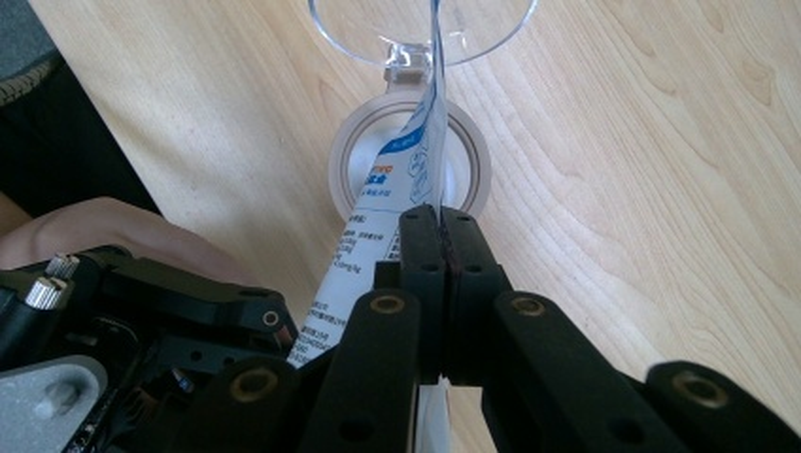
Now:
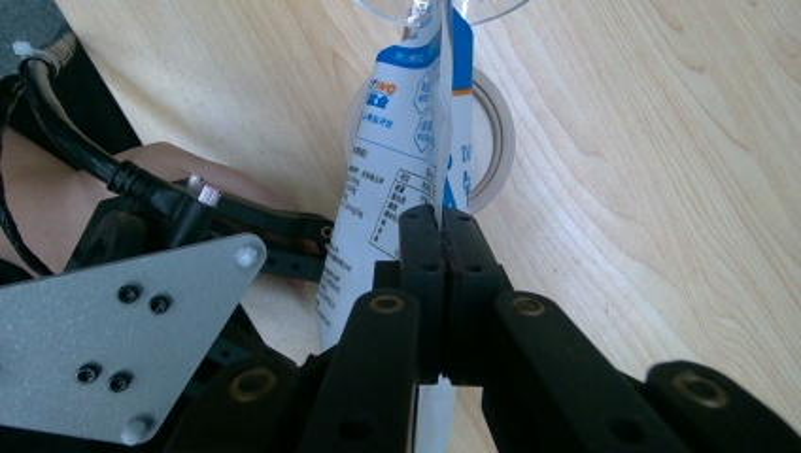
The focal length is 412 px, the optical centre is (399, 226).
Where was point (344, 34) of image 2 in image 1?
[330, 62]
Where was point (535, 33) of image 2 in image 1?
[514, 58]
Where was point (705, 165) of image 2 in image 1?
[679, 183]
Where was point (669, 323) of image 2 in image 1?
[647, 336]
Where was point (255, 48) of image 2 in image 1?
[244, 76]
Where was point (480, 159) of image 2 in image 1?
[461, 184]
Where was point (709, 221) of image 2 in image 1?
[683, 237]
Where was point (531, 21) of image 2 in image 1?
[510, 48]
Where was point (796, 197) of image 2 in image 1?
[764, 213]
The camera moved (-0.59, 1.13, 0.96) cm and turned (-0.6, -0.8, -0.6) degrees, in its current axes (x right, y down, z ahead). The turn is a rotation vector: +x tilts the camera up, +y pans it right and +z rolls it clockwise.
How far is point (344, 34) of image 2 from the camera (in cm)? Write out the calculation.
In image 1: (330, 62)
Lens distortion: small
Without the rotation = (330, 62) rotated by (0.6, 0.8, 0.6) degrees = (337, 57)
Shift in y = 57 - 34 = 23 px
Pixels from centre = 57 - 226 = -169 px
Depth = (focal length · move down - pixels from centre · move ahead) / shift = (412 · 1.13 - (-169) · 0.96) / 23 = (465.56 - (-162.24)) / 23 = 627.8 / 23 = 27.3 cm
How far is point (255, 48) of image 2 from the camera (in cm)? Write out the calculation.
In image 1: (244, 76)
Lens distortion: small
Without the rotation = (244, 76) rotated by (0.6, 0.8, 0.6) degrees = (252, 70)
Shift in y = 70 - 48 = 22 px
Pixels from centre = 70 - 226 = -156 px
Depth = (focal length · move down - pixels from centre · move ahead) / shift = (412 · 1.13 - (-156) · 0.96) / 22 = (465.56 - (-149.76)) / 22 = 615.32 / 22 = 28.0 cm
